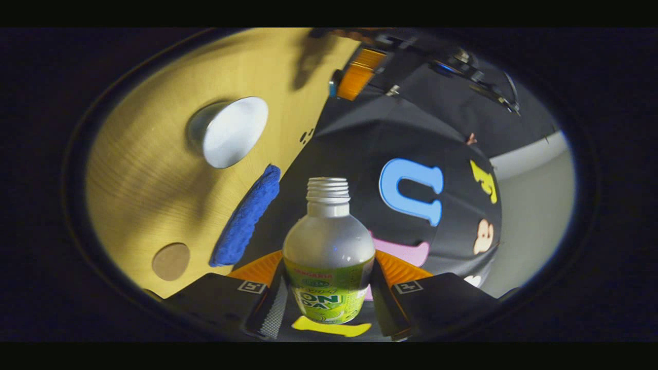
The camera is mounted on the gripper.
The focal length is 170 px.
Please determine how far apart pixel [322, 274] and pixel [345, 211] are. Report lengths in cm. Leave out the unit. 5
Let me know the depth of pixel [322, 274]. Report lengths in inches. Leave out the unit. 3
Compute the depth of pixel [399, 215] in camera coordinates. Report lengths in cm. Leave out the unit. 53
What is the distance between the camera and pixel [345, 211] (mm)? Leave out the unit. 105
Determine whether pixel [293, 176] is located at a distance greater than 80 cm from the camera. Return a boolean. False
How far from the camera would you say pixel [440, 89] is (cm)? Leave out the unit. 45
